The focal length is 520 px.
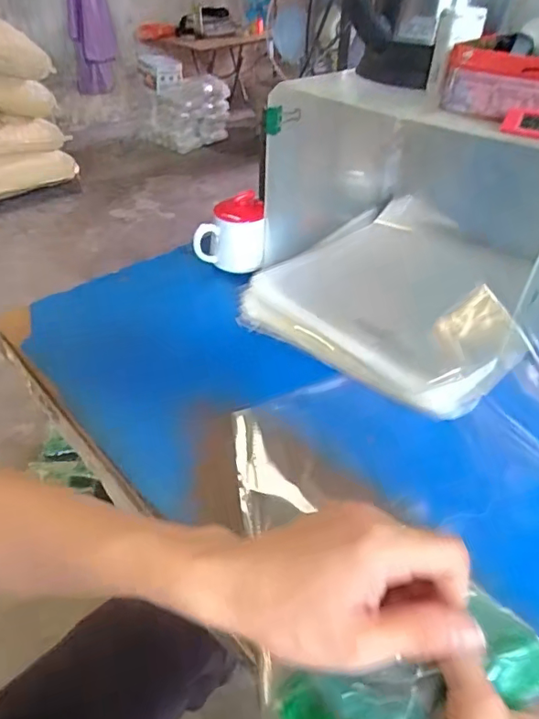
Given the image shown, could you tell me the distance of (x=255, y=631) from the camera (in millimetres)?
266

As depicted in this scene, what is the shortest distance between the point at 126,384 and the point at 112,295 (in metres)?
0.18

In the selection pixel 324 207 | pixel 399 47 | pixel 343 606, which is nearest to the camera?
pixel 343 606

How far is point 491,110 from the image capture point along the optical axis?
491 millimetres

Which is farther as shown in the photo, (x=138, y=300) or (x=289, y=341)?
(x=138, y=300)

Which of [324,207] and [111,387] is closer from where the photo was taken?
[111,387]

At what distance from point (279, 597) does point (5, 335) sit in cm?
58.7

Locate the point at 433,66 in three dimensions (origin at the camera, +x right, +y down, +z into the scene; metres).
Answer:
(0.175, -0.317, 0.561)

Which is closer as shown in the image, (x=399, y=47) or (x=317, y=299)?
(x=399, y=47)

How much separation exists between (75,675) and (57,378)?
327mm

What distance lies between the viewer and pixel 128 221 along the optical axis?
8.521ft

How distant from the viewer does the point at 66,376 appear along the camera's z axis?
646 millimetres

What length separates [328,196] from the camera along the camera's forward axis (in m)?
0.94

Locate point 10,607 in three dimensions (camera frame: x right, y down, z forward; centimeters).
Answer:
(-57.0, 54.3, 112.7)

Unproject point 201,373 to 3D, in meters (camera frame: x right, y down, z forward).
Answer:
(-0.087, 0.017, 0.659)

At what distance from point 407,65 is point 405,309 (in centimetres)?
40.1

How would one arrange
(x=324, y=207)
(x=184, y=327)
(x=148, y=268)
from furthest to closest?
(x=324, y=207), (x=148, y=268), (x=184, y=327)

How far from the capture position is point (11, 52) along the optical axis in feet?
7.65

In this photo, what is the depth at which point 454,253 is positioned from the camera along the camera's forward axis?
2.796 feet

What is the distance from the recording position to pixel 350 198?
0.95m

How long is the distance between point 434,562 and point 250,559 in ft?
0.30

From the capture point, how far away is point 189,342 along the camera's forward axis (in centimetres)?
69.4

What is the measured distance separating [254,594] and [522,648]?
6.10 inches
